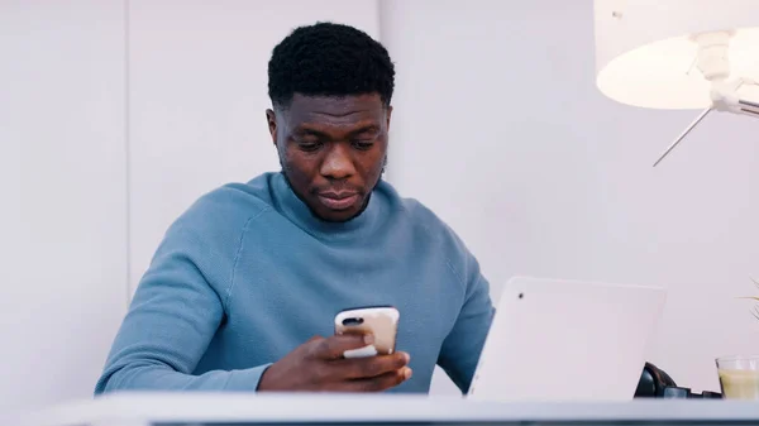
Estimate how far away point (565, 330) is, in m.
1.10
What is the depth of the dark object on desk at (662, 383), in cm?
153.7
